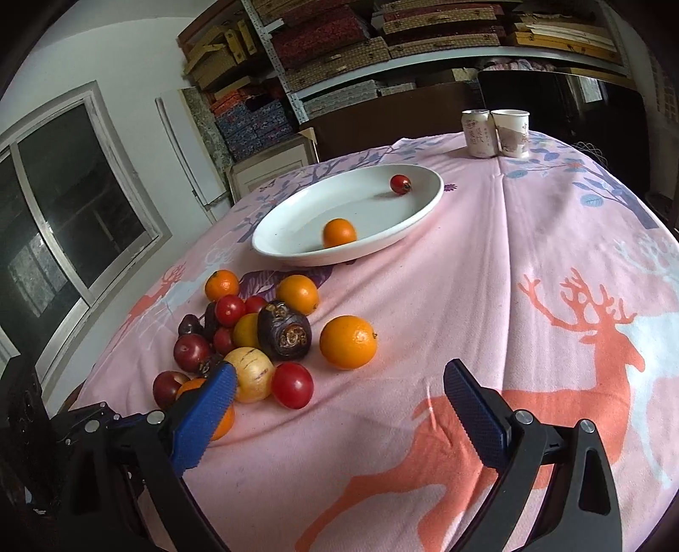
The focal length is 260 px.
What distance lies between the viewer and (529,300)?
15.2 cm

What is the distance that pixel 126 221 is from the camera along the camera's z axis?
41.13 inches

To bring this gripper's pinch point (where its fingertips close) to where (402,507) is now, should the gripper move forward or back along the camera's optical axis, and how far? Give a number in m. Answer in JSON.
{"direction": "back", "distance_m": 0.039}

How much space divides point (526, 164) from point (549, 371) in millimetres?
362

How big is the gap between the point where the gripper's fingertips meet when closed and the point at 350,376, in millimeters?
45

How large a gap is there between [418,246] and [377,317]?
3.70 inches

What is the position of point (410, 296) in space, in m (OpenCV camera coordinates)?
(0.055, 0.006, 0.206)

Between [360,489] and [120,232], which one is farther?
[120,232]

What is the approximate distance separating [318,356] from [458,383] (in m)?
0.121

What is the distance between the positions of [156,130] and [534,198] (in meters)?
1.724

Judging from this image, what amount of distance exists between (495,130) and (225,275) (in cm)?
49.9

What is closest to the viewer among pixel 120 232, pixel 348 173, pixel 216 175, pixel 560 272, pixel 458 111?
pixel 560 272

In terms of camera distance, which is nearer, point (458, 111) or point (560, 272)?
point (560, 272)

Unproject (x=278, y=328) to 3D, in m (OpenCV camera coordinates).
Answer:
(-0.046, 0.028, 0.183)

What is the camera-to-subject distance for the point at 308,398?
155 millimetres

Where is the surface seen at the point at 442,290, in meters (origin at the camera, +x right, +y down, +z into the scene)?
(0.080, 0.001, 0.197)

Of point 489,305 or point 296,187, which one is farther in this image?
point 296,187

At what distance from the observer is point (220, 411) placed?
90mm

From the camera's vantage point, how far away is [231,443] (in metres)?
0.150

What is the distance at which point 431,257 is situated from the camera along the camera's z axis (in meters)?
0.231

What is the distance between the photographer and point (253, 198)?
0.678 metres

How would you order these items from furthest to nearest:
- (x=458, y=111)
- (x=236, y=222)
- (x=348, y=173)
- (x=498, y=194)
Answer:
1. (x=458, y=111)
2. (x=236, y=222)
3. (x=348, y=173)
4. (x=498, y=194)

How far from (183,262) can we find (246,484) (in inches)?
19.64

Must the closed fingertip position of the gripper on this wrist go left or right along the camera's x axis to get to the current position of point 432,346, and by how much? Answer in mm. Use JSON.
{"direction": "right", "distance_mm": 58}

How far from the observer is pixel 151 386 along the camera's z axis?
228 millimetres

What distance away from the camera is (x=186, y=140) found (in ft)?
3.911

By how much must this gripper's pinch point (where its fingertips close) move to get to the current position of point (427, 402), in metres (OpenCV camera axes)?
(0.048, 0.027, 0.003)
